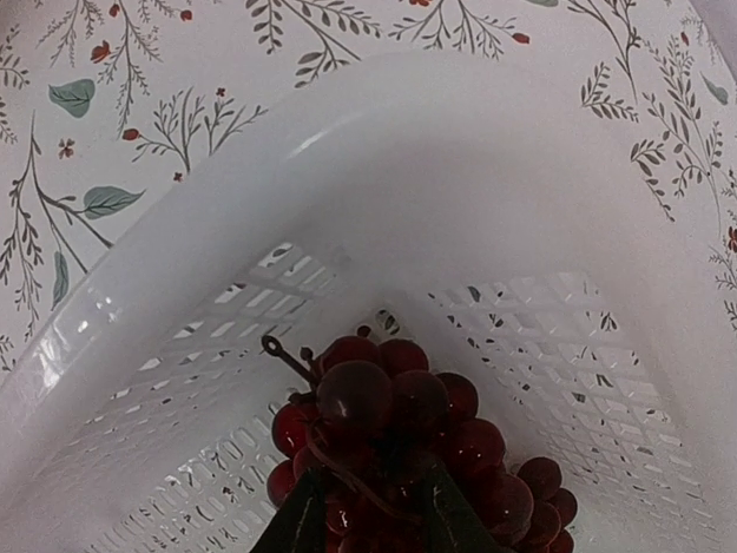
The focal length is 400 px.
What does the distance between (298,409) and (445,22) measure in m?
0.166

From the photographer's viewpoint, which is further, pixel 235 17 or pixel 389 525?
pixel 235 17

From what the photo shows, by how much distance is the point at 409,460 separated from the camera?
0.308 ft

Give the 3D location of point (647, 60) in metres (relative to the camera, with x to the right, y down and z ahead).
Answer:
(0.151, -0.116, 0.159)

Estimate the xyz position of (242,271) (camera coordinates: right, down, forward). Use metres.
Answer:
(-0.019, -0.001, 0.058)

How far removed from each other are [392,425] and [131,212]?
0.443 feet

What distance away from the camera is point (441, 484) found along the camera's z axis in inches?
3.06

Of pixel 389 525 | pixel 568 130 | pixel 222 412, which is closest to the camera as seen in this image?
pixel 568 130

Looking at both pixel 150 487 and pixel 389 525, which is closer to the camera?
pixel 389 525

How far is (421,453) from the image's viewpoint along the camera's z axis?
9.6cm

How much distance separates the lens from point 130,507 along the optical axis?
15.1cm

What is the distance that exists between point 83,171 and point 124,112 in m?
0.033

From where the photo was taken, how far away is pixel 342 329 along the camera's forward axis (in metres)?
0.150

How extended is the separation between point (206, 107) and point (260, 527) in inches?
7.41

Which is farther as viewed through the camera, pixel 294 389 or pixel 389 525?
pixel 294 389

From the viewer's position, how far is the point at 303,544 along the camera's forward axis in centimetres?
6.0

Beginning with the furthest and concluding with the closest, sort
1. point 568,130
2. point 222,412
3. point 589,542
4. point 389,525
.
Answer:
1. point 589,542
2. point 222,412
3. point 389,525
4. point 568,130

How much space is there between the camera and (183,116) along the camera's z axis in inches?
5.84

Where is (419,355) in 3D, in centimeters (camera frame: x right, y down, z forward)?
(1.7, 2.6, 13.1)

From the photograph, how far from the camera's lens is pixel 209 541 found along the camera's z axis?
0.157 meters

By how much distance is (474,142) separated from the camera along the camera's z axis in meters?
0.054

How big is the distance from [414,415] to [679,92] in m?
0.221
